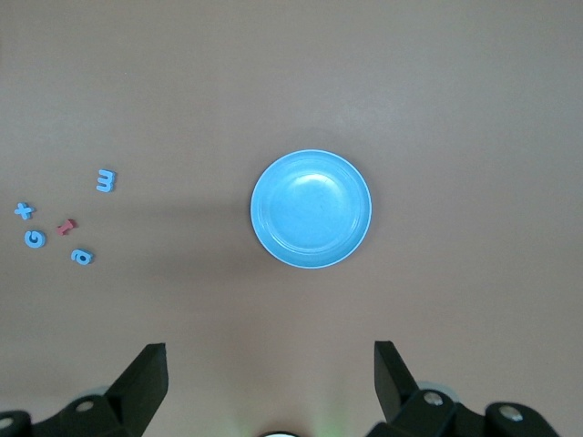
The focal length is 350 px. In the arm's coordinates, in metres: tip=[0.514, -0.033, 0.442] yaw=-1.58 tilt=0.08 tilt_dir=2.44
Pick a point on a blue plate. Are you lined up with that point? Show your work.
Blue plate: at (311, 199)
Going straight down, the gripper lands at: (298, 208)
Error right in the image ≈ 0.022 m
Error up in the image ≈ 0.014 m
Image right, in the arm's axes = (cos(yaw), sin(yaw)) = (cos(-1.58), sin(-1.58)) = (-0.009, -1.000)
Image up, in the arm's axes = (-sin(yaw), cos(yaw)) = (1.000, -0.009)
Move = error right × image right + error up × image up = 0.022 × (-0.009, -1.000) + 0.014 × (1.000, -0.009) = (0.014, -0.022) m
Target = tip + move = (0.514, -0.033) + (0.014, -0.022) = (0.528, -0.055) m
Distance to move = √(0.014² + (-0.022)²) = 0.026 m
Lined up (within 0.02 m)? 0.026 ≥ 0.02, so no
